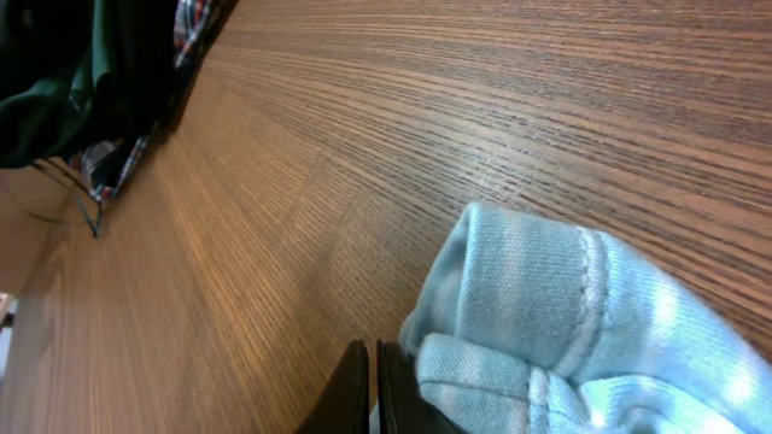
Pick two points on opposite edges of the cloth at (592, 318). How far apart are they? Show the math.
Physical size ~ 6.8 cm
Edge pixels: (408, 318), (719, 318)
Apparent size = 719 - 408 = 311 px
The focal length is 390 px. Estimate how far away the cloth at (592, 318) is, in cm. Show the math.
Depth = focal length * physical size / apparent size = 390 * 6.8 / 311 = 8.5 cm
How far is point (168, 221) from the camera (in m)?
0.286
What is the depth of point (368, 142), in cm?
16.0
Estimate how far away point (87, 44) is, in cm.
33.2
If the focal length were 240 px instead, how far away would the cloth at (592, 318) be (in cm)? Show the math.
Depth = focal length * physical size / apparent size = 240 * 6.8 / 311 = 5.2 cm
